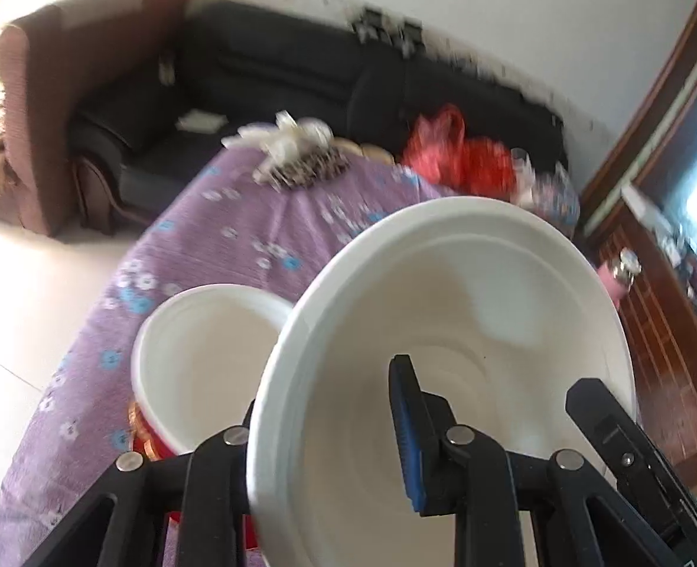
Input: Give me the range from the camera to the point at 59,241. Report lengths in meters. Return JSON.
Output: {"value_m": 1.152}
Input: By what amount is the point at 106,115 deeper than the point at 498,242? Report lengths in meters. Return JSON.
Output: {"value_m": 0.833}
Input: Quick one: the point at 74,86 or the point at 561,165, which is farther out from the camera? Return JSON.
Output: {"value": "point at 561,165"}
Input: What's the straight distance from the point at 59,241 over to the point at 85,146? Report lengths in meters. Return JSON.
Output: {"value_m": 0.440}
